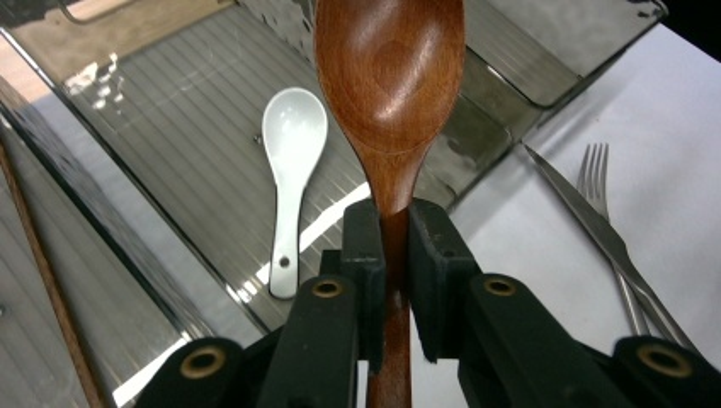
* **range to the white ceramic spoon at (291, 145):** 240 millimeters
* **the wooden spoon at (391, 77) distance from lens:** 84 millimeters
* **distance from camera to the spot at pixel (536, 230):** 259 millimeters
